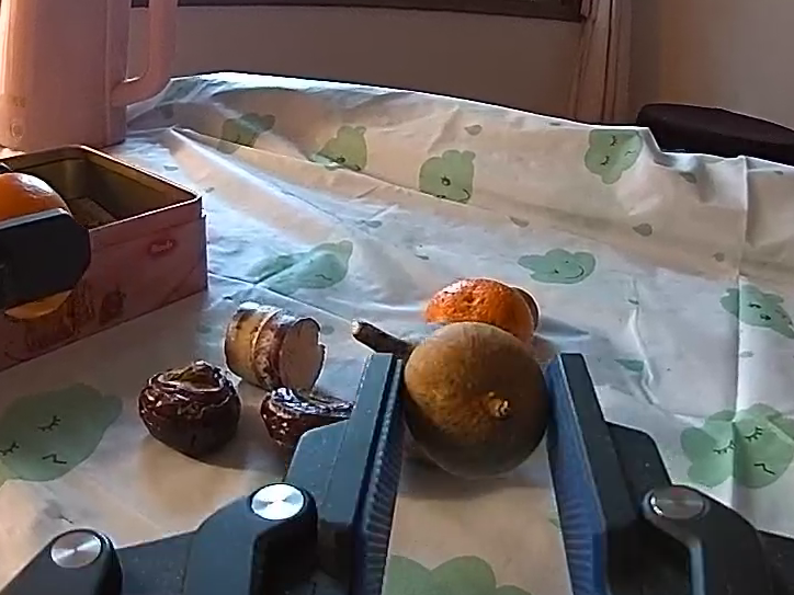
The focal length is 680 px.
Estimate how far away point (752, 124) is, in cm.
217.8
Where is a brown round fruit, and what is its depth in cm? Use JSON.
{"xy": [475, 385], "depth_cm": 10.6}
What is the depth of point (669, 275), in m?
0.410
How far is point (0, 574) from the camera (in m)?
0.134
